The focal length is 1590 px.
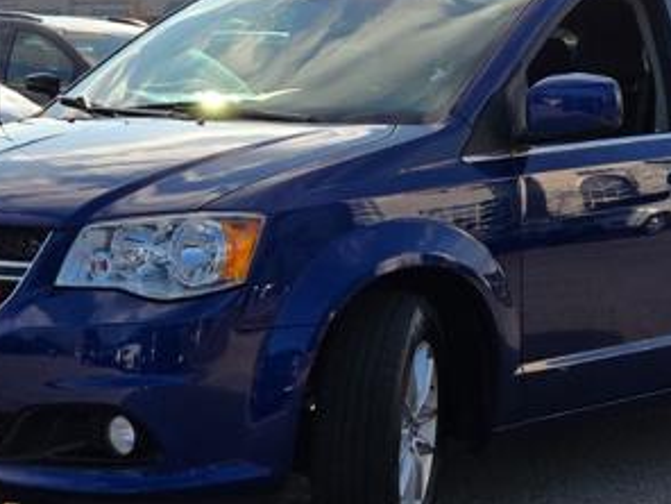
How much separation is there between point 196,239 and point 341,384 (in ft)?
1.80

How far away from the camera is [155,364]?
12.7 feet

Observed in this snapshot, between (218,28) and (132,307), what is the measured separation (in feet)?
6.38

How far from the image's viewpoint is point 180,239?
396 centimetres

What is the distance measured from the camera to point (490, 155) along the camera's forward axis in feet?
15.2

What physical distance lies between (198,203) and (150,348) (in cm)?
39

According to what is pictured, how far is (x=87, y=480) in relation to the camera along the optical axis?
155 inches

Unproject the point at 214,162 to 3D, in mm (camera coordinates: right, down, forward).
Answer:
(-323, -238, 4228)

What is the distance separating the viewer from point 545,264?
4.76 meters

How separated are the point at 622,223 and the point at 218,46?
151 cm

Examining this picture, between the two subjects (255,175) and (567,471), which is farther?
(567,471)

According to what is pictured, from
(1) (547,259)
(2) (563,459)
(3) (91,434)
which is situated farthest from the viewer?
(2) (563,459)

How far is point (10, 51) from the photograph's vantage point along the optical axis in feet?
45.3

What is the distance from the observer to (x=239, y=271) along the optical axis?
396cm

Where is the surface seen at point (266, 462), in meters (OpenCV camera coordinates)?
(-0.17, 0.53, 4.02)

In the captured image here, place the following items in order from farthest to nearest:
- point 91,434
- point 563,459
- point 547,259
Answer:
point 563,459, point 547,259, point 91,434

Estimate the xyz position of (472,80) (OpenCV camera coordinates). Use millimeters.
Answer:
(409, -511, 4724)

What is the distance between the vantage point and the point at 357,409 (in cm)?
412

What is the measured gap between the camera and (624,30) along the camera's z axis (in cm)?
540

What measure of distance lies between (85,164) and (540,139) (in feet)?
4.55

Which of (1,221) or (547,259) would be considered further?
(547,259)

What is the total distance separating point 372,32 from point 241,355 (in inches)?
62.1

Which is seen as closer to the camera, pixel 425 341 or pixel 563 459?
pixel 425 341
